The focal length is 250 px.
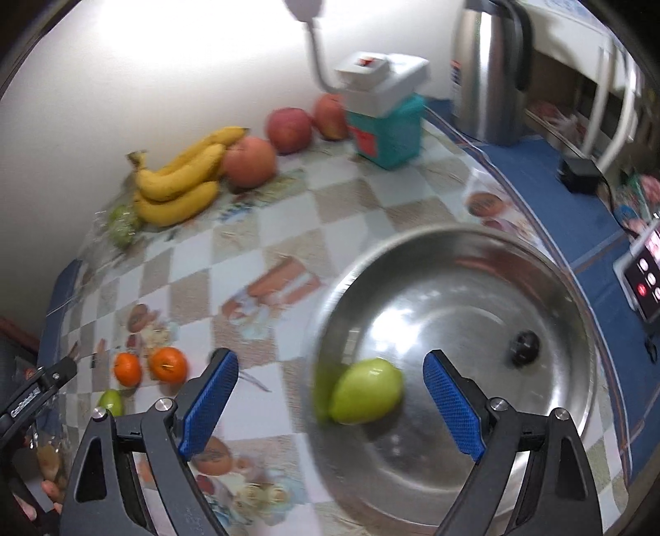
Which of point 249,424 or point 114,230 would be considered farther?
point 114,230

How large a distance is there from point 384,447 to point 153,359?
21.8cm

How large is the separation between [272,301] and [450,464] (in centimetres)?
20.8

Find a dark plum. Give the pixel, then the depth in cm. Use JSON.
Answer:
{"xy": [525, 347], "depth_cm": 14.3}

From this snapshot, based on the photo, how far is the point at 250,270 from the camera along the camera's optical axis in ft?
0.83

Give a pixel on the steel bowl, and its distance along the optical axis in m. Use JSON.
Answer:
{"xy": [454, 235], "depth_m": 0.190}

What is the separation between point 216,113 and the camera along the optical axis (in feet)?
1.08

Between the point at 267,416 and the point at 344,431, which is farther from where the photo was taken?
the point at 267,416

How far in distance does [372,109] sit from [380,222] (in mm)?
117

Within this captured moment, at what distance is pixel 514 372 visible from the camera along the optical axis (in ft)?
0.50

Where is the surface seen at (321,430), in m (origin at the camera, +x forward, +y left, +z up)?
(0.145, 0.005, -0.096)

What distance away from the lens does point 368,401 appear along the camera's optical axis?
0.14 meters

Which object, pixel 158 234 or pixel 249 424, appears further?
pixel 158 234

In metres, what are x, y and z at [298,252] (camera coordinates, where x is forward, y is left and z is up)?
(0.250, 0.030, 0.031)

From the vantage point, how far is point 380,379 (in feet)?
0.49

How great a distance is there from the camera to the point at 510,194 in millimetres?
231

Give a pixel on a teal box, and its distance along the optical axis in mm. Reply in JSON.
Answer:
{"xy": [388, 132], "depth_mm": 237}

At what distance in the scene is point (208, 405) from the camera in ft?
0.24

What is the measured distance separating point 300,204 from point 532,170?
1.080ft

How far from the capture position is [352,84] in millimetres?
178
